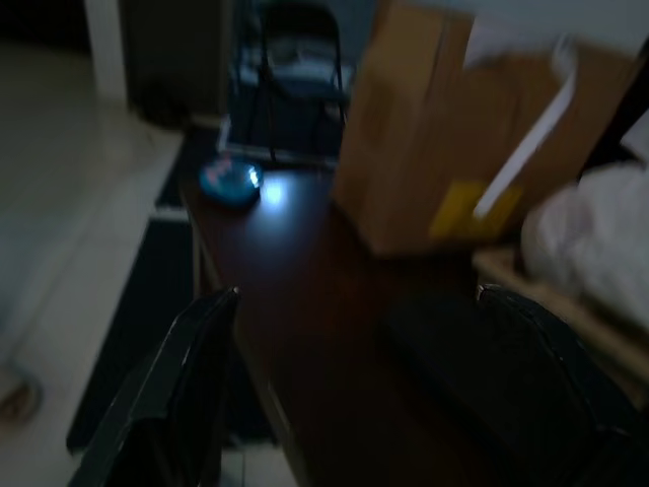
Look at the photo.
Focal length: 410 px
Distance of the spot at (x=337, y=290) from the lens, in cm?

39 cm

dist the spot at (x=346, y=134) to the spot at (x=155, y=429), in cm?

43 cm

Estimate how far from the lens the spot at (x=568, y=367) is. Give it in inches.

3 in

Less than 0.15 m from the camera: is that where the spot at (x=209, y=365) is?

yes

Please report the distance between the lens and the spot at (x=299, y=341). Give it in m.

0.33 m

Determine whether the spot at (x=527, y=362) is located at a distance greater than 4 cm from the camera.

yes

